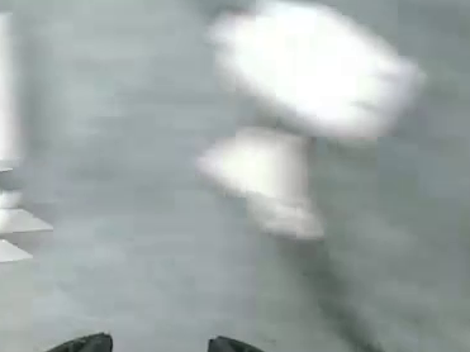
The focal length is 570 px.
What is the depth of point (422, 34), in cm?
21.3
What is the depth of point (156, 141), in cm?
21.4
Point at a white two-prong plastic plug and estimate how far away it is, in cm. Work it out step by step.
Position in the image: (314, 67)
Edge pixels: (226, 15), (397, 118)
Apparent size = sqrt((397 - 226)^2 + (118 - 15)^2) = 200 px
Real size ≈ 7.5 cm
Depth = focal length * real size / apparent size = 570 * 7.5 / 200 = 21.4 cm
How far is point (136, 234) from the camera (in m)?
0.219
